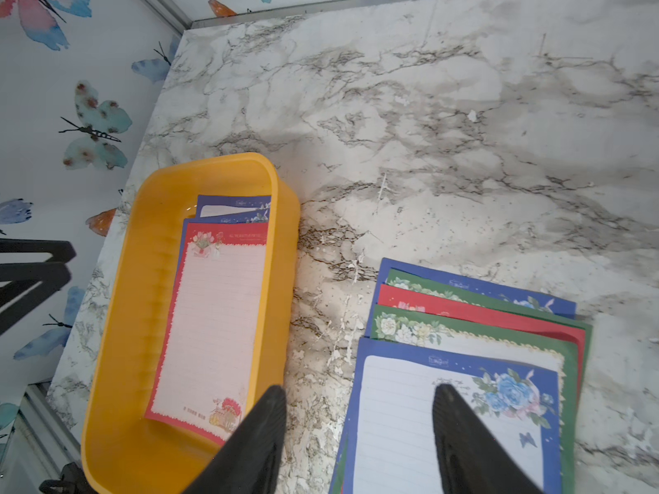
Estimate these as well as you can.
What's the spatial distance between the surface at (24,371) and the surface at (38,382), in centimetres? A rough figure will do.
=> 3 cm
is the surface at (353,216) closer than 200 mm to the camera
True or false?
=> false
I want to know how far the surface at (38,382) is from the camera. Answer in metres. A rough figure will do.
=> 0.58 m
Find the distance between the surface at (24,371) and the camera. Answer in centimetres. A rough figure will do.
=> 57 cm
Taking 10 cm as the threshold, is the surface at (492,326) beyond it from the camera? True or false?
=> true
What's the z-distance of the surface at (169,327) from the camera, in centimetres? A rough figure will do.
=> 41 cm
